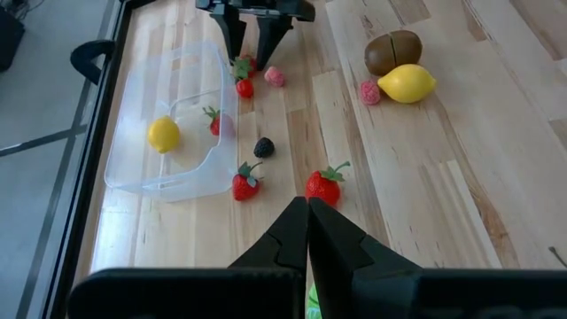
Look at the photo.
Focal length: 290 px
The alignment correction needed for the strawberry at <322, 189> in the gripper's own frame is 2.6 cm right and 7.1 cm down.
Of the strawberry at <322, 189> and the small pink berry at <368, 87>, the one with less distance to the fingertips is the strawberry.
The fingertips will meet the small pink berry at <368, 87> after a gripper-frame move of 8.8 cm right, 2.3 cm up and 25.5 cm forward.
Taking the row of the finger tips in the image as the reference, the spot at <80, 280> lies below it.
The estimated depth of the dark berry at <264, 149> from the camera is 35.0 cm.
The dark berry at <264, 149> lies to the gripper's left.
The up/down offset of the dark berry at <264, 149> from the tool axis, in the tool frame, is 4.9 cm down.
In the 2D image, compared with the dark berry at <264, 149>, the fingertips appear lower.
